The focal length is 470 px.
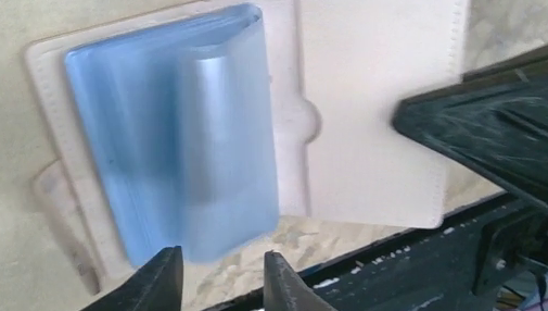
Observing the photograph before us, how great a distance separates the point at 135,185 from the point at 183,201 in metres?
0.021

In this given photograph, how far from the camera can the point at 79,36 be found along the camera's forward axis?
0.156 metres

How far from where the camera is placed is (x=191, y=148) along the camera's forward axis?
0.171 metres

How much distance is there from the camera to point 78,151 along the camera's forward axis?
0.558 ft

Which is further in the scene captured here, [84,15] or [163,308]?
[84,15]

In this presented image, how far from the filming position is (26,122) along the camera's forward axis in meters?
0.156

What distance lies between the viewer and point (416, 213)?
20.2cm

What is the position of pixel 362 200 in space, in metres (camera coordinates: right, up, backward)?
(0.038, -0.020, -0.206)

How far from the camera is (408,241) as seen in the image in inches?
12.80

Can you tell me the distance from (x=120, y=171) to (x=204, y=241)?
44mm

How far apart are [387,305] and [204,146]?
0.225 metres

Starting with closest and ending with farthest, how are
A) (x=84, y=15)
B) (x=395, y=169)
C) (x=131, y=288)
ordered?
(x=131, y=288), (x=84, y=15), (x=395, y=169)

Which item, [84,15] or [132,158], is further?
[132,158]

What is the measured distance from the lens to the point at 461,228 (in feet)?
1.158

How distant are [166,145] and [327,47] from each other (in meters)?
0.073

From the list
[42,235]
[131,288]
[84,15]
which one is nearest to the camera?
[131,288]

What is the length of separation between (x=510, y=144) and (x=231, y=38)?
10.9 cm

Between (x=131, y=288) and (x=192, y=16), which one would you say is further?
(x=192, y=16)

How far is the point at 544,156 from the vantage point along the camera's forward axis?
0.571 feet

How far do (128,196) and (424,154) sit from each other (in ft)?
0.394

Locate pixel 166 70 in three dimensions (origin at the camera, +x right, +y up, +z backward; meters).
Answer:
(-0.040, 0.031, -0.171)

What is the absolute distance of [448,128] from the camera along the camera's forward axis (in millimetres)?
179

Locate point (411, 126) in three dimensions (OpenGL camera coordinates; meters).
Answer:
(0.052, 0.011, -0.182)
